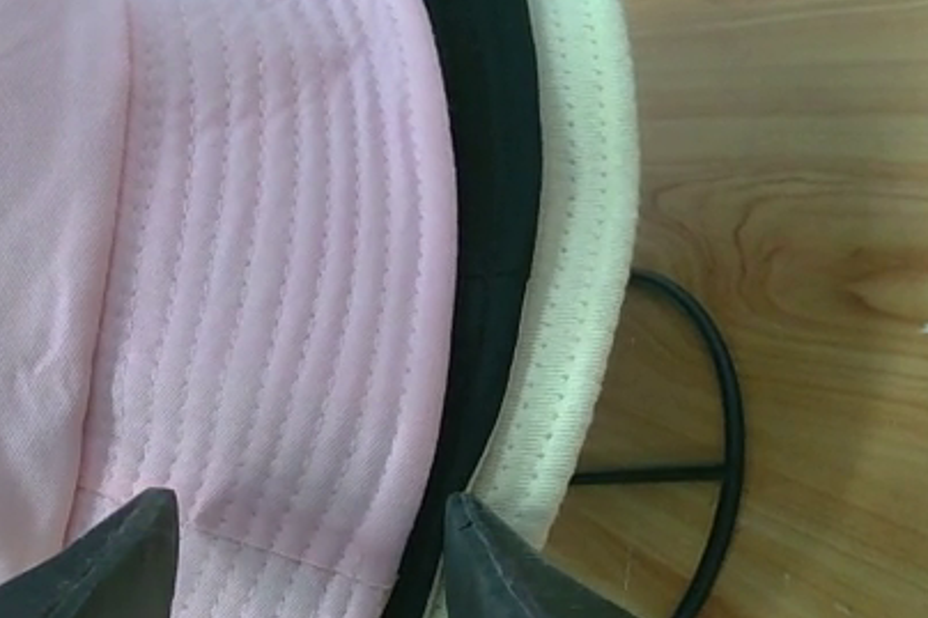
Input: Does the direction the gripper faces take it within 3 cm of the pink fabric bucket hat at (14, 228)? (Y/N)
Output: N
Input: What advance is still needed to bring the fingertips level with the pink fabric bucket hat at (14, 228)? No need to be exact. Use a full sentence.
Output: Projected onto the approach axis, the distance from the fingertips to the pink fabric bucket hat at (14, 228) comes to 4 cm.
